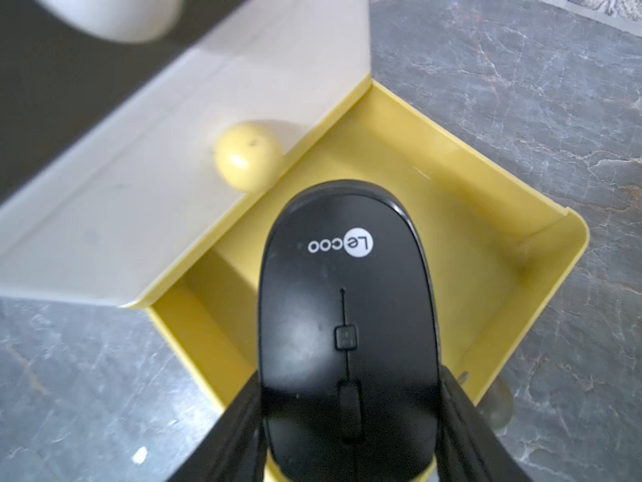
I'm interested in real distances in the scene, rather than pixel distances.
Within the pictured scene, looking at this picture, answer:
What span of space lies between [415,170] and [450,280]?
8.8 centimetres

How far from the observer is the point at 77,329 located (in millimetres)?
243

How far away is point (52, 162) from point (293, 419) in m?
0.094

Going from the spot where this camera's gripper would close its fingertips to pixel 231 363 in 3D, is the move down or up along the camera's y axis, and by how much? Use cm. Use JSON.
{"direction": "down", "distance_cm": 2.5}

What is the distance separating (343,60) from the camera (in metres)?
0.133

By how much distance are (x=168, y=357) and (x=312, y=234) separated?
19.6 cm

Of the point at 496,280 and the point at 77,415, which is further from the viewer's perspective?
the point at 77,415

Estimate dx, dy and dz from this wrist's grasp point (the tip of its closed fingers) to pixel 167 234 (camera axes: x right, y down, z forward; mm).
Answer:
(-79, -51, 34)

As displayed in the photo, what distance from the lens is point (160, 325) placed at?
15.9 centimetres

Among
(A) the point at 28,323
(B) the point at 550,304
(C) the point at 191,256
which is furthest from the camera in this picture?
(A) the point at 28,323

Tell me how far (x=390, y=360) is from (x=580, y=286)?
188 mm

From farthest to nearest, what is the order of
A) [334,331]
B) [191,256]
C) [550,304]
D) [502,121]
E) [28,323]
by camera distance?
[28,323], [502,121], [550,304], [191,256], [334,331]

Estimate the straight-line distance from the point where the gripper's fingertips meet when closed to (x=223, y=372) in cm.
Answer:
10.1

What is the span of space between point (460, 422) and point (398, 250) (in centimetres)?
4.2

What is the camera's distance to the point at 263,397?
78 millimetres

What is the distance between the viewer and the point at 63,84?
0.235 feet

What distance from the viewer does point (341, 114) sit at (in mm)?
165

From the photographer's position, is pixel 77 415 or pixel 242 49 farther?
pixel 77 415

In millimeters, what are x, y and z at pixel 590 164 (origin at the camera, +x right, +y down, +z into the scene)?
(212, -56, 193)

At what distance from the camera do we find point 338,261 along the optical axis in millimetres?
79

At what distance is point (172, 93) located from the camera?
0.091m

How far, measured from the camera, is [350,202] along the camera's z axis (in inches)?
3.25

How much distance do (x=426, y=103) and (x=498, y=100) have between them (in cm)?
6.3

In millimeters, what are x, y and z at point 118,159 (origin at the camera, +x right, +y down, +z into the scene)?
(-65, -25, 94)

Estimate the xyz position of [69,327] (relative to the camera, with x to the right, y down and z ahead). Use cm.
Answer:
(-20.6, 6.6, 24.6)

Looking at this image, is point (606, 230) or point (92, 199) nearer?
point (92, 199)

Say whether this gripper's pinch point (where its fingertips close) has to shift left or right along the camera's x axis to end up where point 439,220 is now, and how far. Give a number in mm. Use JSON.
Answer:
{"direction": "right", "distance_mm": 84}
